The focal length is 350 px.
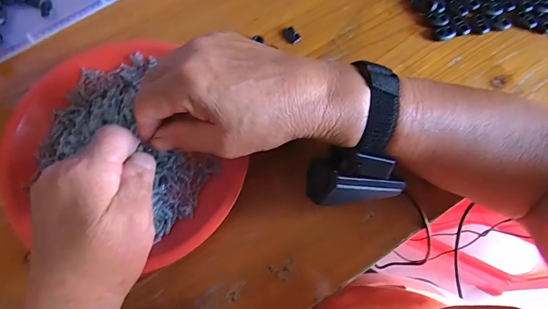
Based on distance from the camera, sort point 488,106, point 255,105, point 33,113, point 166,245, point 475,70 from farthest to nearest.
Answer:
point 475,70
point 33,113
point 166,245
point 488,106
point 255,105

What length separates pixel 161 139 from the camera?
247 millimetres

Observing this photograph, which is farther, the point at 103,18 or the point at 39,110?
the point at 103,18

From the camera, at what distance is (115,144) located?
0.222 meters

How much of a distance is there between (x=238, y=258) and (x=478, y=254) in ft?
2.632

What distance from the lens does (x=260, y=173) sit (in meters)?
0.305

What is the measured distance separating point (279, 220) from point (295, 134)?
10.2 cm

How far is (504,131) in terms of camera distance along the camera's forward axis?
0.233m

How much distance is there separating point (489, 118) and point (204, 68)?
190 millimetres

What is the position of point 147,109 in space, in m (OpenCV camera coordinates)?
(-0.079, -0.028, 0.220)

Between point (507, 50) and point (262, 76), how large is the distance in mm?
278

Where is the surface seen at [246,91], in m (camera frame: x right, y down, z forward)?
(-0.016, -0.036, 0.204)

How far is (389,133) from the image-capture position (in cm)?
22.9

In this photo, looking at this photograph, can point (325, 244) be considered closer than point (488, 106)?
No

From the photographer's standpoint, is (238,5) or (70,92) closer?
(70,92)

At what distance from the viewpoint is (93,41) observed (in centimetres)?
34.7

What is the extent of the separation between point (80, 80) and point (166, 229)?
155mm

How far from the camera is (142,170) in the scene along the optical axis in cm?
23.2

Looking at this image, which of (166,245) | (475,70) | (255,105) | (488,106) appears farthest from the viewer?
(475,70)

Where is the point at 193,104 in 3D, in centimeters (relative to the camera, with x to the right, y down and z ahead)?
(-4.8, -2.9, 20.6)

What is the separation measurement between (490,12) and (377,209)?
23.3 centimetres

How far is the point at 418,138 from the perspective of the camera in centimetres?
23.1

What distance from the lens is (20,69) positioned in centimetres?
35.0
